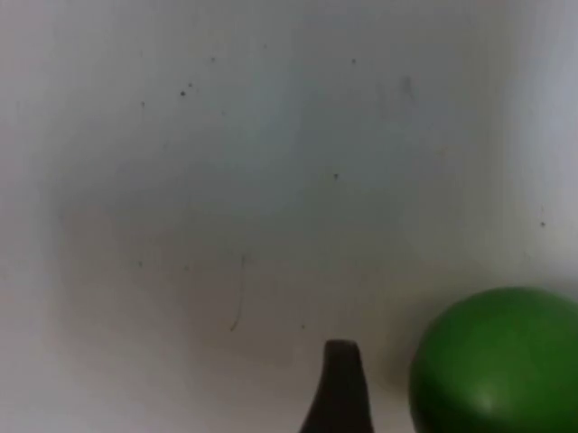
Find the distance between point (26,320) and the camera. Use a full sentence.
Point (26,320) is at a depth of 142mm.

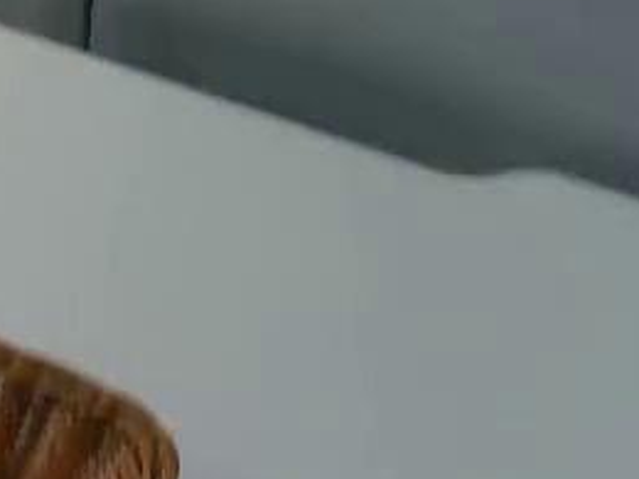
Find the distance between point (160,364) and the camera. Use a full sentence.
Point (160,364) is at a depth of 633mm.

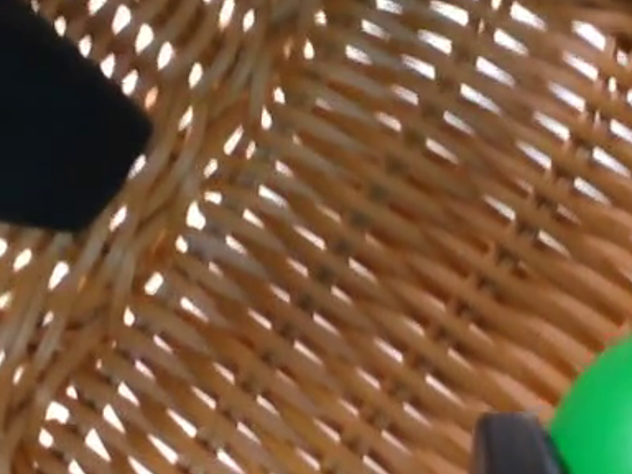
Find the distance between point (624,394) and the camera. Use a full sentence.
Point (624,394) is at a depth of 113mm.

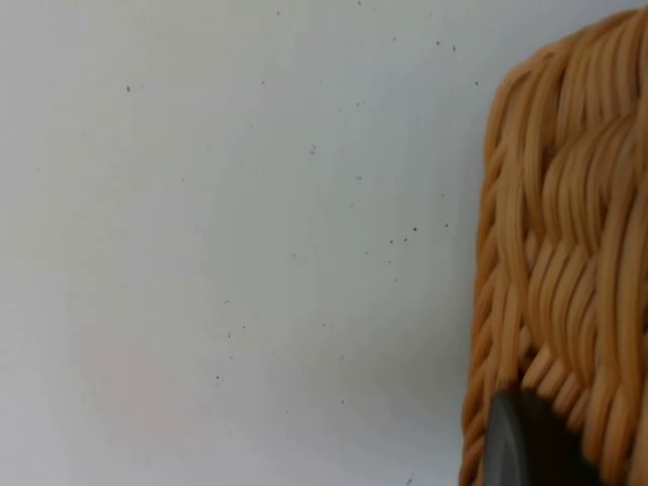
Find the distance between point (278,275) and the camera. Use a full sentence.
Point (278,275) is at a depth of 191mm.

